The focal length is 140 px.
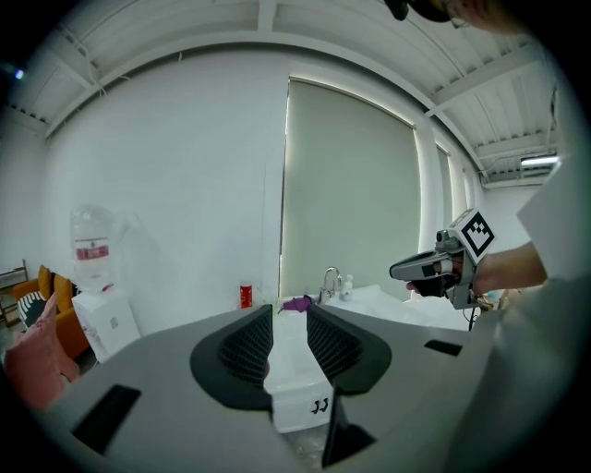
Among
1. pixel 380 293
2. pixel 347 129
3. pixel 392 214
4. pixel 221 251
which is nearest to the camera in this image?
pixel 221 251

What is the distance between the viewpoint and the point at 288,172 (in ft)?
2.93

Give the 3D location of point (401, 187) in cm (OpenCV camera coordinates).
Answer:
(104.3, -48.3, 111.7)

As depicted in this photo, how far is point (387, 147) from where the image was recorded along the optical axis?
1.06m

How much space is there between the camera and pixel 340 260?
100.7 cm

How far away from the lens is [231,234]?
0.69 meters

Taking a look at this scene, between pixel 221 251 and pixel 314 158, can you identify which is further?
pixel 314 158

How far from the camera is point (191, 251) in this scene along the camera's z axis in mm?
654

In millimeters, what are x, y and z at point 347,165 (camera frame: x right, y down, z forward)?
(418, -552, 976)

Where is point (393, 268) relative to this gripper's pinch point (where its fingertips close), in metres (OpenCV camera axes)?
(0.180, 0.007, 0.116)

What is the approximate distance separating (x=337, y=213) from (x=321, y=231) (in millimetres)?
178

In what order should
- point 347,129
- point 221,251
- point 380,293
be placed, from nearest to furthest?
point 221,251 < point 380,293 < point 347,129

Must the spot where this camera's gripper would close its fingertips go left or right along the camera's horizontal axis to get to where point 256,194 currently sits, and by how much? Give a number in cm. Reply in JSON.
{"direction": "left", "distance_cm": 20.7}

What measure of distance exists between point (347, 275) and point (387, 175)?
0.99m

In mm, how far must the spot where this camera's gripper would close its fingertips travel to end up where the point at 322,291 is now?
719

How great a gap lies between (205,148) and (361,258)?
1.30m

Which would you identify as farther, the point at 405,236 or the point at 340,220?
the point at 405,236

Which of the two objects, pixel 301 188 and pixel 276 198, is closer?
pixel 276 198

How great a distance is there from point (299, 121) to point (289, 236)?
885mm

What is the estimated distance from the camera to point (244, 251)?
0.71m

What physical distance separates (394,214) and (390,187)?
24.9 centimetres

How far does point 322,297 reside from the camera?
76.0cm

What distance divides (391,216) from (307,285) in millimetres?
961

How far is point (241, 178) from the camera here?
684 millimetres

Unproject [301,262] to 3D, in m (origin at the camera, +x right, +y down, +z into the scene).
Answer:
(0.052, 0.181, 0.947)

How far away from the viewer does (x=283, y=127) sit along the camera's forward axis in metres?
0.71

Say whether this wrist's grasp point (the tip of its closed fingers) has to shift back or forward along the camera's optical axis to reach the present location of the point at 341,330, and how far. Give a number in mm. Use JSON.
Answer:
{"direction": "back", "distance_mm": 42}
